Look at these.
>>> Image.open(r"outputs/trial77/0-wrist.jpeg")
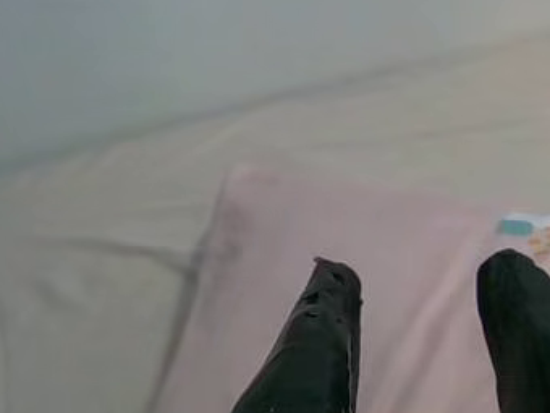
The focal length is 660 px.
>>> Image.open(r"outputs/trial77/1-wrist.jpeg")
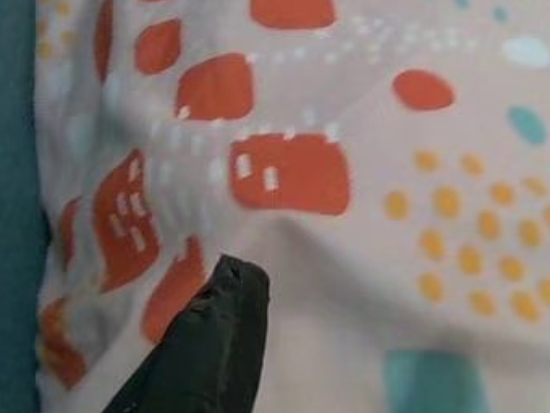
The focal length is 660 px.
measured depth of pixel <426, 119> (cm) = 19
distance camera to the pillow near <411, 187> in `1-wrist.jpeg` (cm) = 17
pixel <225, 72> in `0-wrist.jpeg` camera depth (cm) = 93
